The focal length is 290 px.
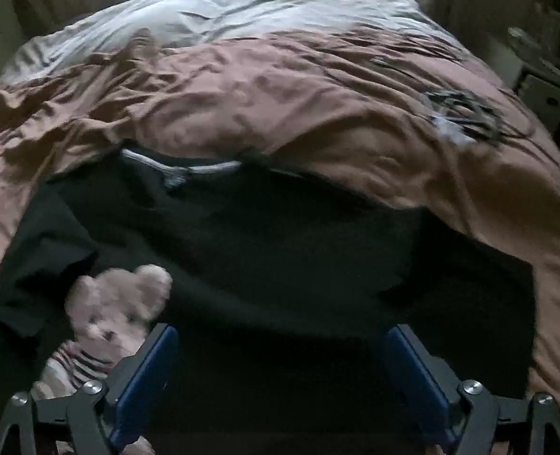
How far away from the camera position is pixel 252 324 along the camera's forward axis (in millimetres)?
240

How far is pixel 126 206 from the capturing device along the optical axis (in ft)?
1.030

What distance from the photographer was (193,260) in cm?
27.9

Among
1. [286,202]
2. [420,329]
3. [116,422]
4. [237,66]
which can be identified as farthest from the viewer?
[237,66]

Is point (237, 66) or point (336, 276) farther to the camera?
point (237, 66)

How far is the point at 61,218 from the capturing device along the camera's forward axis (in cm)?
29.6

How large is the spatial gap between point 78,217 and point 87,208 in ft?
0.054

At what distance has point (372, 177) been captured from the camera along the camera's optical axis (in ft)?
1.032

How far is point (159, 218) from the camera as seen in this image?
0.305 metres

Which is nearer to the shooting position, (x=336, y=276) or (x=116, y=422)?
(x=116, y=422)

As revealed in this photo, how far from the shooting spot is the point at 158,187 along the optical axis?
1.056 feet

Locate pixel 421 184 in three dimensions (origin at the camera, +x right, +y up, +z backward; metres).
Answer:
(0.158, 0.051, -0.312)

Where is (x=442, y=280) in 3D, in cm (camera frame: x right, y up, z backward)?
(15.0, -4.7, -24.7)

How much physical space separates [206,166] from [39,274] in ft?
0.754

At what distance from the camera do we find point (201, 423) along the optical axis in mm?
196

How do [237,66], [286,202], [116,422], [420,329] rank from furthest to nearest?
[237,66], [286,202], [420,329], [116,422]

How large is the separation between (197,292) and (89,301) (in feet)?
0.360

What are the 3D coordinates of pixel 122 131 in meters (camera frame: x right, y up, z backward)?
(-0.220, 0.140, -0.370)

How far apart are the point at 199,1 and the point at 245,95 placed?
1.940 feet

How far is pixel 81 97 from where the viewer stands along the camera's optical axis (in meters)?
0.468

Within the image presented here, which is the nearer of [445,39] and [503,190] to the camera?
[503,190]

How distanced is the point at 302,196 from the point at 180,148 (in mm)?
163

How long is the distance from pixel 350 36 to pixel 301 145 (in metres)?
0.377
